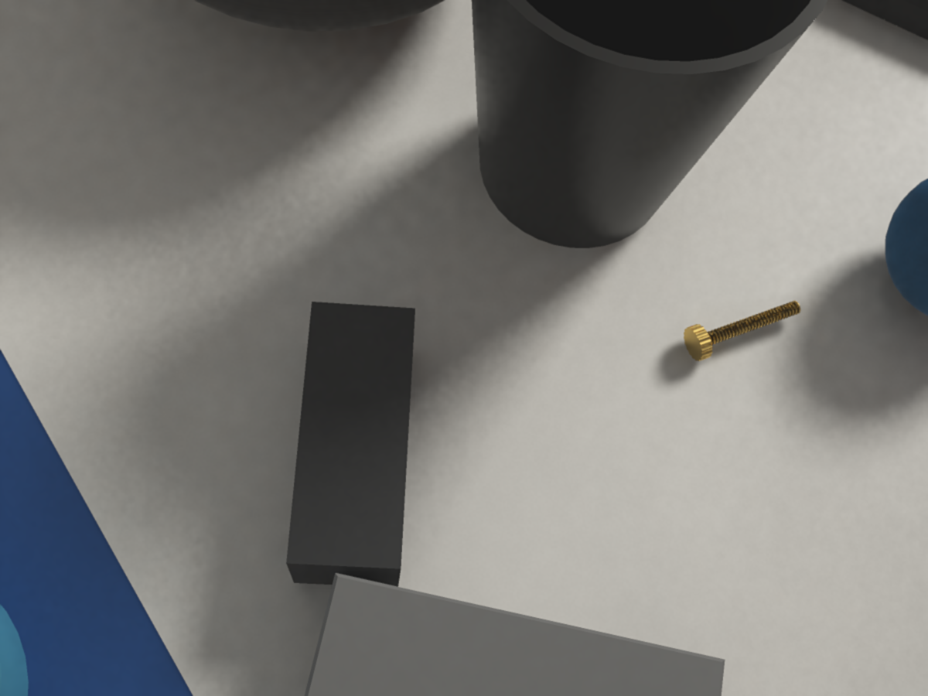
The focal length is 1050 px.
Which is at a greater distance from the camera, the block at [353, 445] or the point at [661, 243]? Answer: The point at [661, 243].
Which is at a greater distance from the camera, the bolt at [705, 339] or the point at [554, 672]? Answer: The bolt at [705, 339].
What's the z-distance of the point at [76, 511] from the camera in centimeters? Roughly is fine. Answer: 26 centimeters.
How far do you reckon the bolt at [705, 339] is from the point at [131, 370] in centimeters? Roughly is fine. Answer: 15 centimeters.
